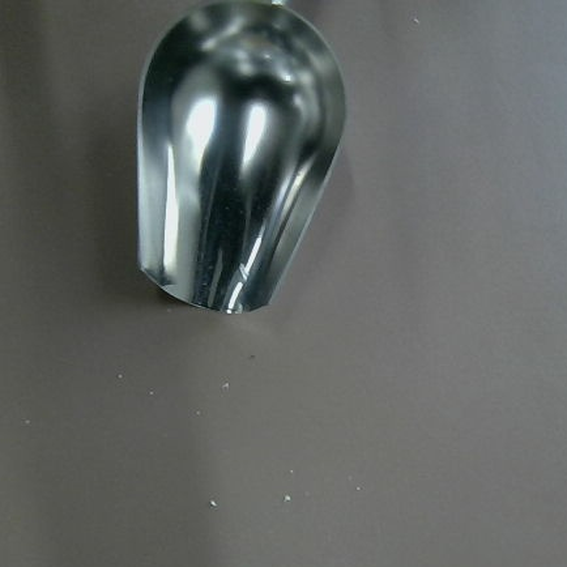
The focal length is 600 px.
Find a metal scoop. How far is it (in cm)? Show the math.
Location: (239, 157)
Endpoints: (137, 156), (333, 156)
Apparent size = 333 - 137 = 196 px
Actual size ~ 9.4 cm
Distance = focal length * actual size / apparent size = 600 * 9.4 / 196 = 28.8 cm
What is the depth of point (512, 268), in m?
0.322
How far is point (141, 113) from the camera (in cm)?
27.9
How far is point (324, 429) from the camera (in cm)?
32.0
